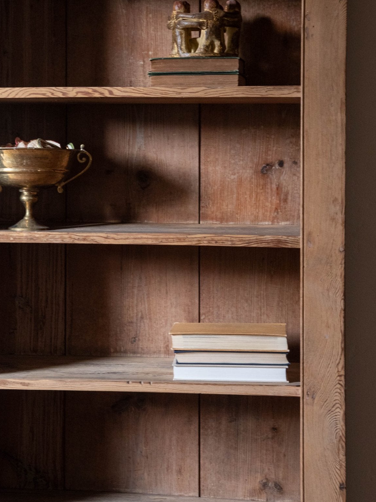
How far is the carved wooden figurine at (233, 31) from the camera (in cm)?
160.7
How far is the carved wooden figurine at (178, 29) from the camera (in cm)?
158.1
